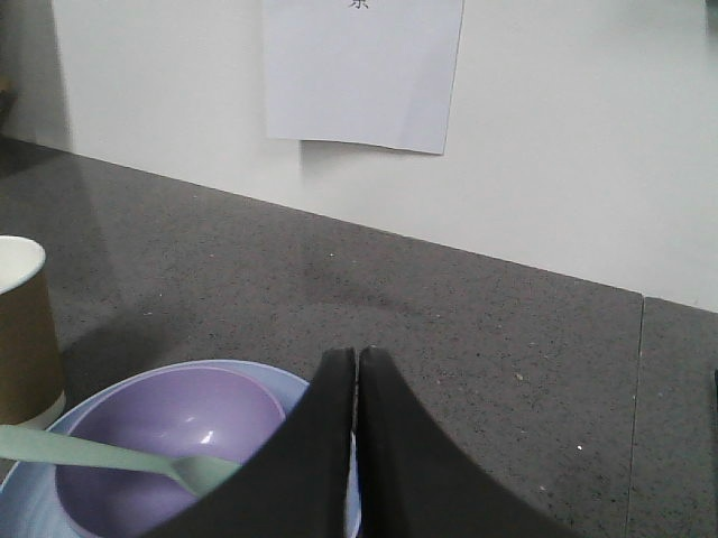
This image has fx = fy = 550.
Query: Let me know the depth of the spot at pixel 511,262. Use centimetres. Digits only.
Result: 67.6
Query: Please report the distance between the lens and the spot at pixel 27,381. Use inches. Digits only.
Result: 16.0
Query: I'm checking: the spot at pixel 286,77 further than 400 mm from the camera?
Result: Yes.
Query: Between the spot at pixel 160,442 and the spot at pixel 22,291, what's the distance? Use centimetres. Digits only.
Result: 14.0
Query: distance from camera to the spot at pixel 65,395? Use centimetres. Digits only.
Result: 46.6
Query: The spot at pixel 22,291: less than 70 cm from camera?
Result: Yes.
